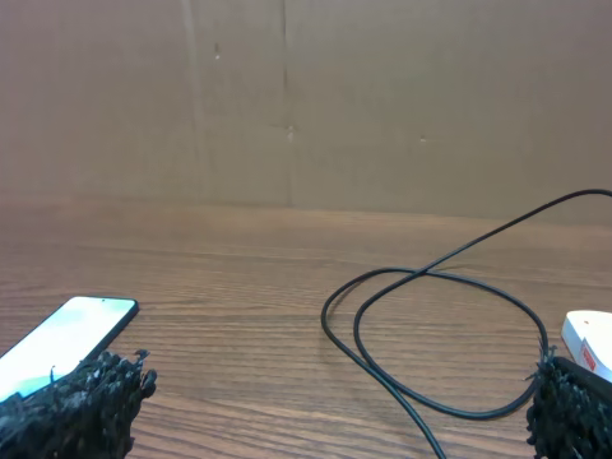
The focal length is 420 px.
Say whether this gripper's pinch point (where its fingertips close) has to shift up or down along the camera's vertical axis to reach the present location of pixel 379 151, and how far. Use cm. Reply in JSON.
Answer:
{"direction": "up", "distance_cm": 14.7}

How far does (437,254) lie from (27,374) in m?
0.424

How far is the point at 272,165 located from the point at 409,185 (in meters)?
0.209

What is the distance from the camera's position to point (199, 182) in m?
0.672

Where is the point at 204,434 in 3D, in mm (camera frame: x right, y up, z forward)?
(-71, -144, 298)

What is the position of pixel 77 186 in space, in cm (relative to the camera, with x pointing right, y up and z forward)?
(-38.3, 7.2, 72.7)

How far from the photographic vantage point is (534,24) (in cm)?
48.0

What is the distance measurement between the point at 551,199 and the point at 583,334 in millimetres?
303

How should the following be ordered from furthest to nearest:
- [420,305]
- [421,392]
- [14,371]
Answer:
[420,305], [14,371], [421,392]

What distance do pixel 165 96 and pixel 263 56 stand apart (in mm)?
163

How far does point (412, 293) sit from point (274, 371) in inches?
6.75

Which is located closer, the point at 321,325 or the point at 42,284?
the point at 321,325

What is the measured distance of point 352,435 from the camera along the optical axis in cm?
28.7

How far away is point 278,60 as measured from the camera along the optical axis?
0.568 metres

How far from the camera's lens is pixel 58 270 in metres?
0.509

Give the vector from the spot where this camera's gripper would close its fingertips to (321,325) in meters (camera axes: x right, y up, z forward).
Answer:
(0.008, -0.057, 0.300)

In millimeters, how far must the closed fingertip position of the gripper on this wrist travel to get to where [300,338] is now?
293

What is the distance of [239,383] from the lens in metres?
0.338

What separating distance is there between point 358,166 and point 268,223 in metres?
0.156

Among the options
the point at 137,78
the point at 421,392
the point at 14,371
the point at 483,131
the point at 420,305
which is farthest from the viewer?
the point at 137,78

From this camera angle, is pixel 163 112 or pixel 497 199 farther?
pixel 163 112

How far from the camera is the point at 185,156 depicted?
0.658m

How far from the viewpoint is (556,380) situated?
8.4 cm

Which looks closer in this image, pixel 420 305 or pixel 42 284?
pixel 420 305

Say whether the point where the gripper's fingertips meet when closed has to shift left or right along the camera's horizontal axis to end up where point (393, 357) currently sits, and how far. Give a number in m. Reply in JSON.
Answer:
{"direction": "right", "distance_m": 0.068}

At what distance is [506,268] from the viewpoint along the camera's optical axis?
1.538 feet

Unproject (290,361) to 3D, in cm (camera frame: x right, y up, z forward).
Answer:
(-1.3, -11.3, 35.6)
